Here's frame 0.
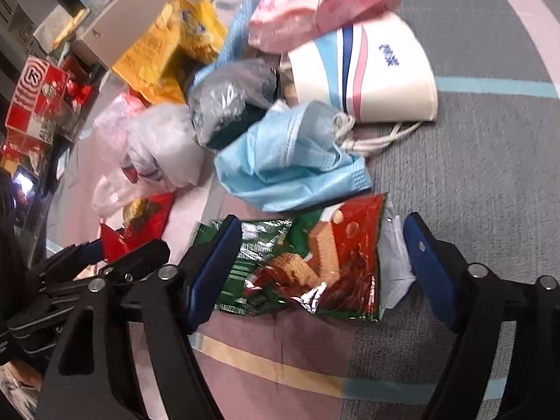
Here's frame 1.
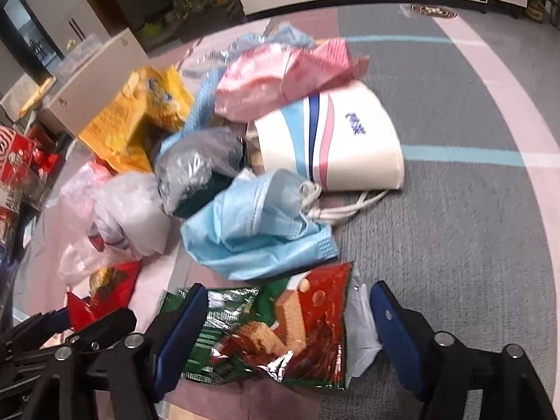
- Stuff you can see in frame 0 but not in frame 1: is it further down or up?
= down
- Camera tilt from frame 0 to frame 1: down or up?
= up
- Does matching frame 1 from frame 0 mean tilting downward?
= no
